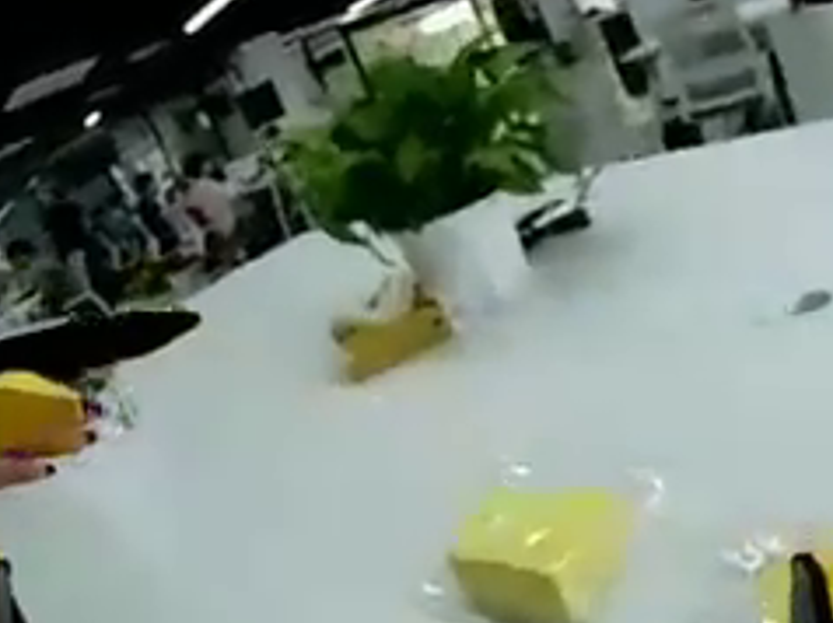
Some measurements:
1. I'm curious how wide the plant at pixel x=432, y=141 is.
1: 19.4 centimetres
2: 3.0 centimetres
3: 5.6 centimetres
4: 10.5 centimetres
1
2. How long does the plant at pixel x=432, y=141 measure from end to end?
1: 60.1 centimetres
2: 19.5 centimetres
3: 34.3 centimetres
3
3. How far is the plant at pixel x=432, y=141 from me, looking through this camera?
1: 85.2 centimetres
2: 163.1 centimetres
1
4. Give an estimate of the distance between the yellow silicone block at pixel x=540, y=554 and the plant at pixel x=432, y=141.
1: 30.6 centimetres
2: 56.2 centimetres
2
